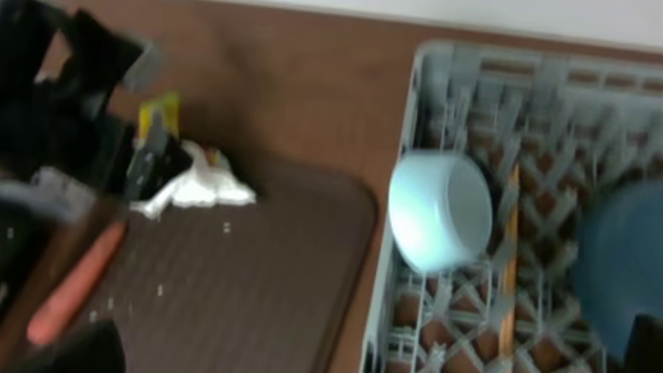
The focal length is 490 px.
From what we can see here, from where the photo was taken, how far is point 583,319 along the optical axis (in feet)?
1.476

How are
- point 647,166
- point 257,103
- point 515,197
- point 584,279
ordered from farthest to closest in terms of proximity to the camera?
point 257,103 → point 647,166 → point 515,197 → point 584,279

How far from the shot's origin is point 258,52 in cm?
68.3

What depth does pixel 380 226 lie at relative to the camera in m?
0.535

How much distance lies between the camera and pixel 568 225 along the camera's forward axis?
0.500m

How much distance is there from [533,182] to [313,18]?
38.4cm

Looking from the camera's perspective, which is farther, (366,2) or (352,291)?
(366,2)

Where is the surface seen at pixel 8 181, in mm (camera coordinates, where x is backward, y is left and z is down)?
(-519, 321, -6)

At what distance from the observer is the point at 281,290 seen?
512 millimetres

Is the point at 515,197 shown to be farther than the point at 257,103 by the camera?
No

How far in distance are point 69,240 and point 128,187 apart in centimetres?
18.9

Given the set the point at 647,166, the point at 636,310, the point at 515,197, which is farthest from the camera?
the point at 647,166

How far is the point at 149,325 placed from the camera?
509mm

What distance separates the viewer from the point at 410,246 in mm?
423

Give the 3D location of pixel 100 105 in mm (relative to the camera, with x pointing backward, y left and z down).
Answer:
(-414, 185, -66)

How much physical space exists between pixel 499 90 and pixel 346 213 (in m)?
0.232

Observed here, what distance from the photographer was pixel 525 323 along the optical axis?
0.460 meters

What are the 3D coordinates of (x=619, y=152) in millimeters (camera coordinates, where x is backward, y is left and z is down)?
(-530, -328, -39)

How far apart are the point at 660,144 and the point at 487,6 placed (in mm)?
273

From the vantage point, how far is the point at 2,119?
34.4 cm

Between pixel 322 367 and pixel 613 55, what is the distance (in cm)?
53.5

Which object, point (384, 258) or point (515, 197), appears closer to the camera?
point (384, 258)

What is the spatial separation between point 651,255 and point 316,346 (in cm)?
31.1
